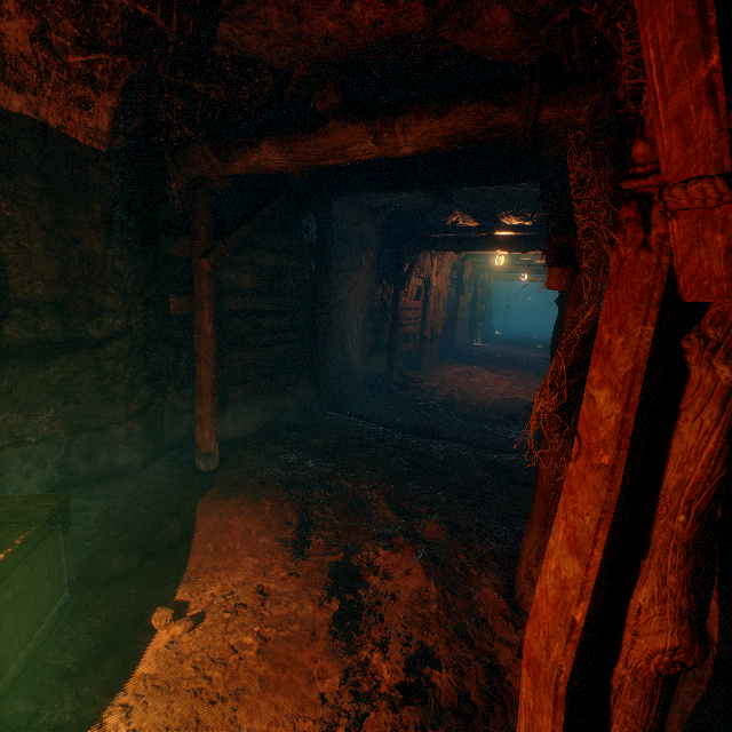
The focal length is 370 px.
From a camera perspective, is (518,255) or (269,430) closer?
(269,430)

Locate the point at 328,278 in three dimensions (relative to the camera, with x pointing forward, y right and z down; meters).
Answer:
(6.73, -0.68, -1.61)

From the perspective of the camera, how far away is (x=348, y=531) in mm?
3977

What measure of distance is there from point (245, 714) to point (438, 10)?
4721 millimetres

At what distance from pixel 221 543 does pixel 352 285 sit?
6130 mm

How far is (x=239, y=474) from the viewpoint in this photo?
4934 millimetres

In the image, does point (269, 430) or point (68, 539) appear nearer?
point (68, 539)

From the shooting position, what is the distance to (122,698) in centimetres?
222

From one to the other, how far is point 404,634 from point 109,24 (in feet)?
16.5

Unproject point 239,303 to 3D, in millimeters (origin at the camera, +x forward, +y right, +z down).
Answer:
(5336, -1843, -909)

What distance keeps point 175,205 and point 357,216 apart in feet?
14.9

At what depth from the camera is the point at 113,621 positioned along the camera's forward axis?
9.26 ft

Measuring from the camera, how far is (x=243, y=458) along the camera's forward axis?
18.0 feet

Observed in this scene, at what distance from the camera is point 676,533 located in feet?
4.11

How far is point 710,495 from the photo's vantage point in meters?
1.18

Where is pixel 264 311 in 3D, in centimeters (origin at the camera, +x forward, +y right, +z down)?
(584, -162, -87)

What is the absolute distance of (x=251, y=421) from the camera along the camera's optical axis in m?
6.39

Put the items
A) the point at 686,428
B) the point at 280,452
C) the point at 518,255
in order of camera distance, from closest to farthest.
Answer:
the point at 686,428 → the point at 280,452 → the point at 518,255

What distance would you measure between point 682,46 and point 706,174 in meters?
0.30

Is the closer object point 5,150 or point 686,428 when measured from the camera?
point 686,428

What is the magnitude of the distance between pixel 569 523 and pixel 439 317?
1223 centimetres

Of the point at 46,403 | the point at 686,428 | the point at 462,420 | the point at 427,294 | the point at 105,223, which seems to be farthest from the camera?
the point at 427,294

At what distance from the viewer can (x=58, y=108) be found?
10.2 feet
